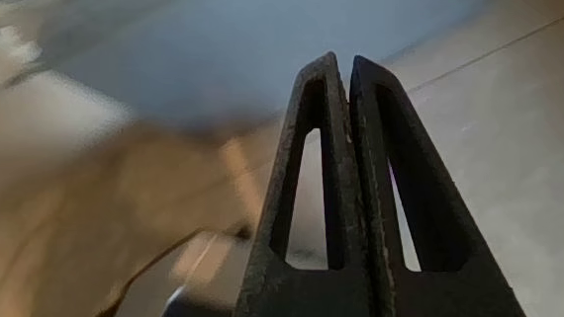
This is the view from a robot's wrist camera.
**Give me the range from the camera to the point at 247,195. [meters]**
The depth of the point at 247,195 is 1.306 meters.

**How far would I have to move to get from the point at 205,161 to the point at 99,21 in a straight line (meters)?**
The estimated distance from the point at 99,21 to the point at 205,161 is 0.872 meters.

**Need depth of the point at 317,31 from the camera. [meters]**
The range from the camera to the point at 317,31 is 0.994 meters.

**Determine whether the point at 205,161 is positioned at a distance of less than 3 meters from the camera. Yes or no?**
yes

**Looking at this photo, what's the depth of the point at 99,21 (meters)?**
The point at 99,21 is at a depth of 0.476 meters.

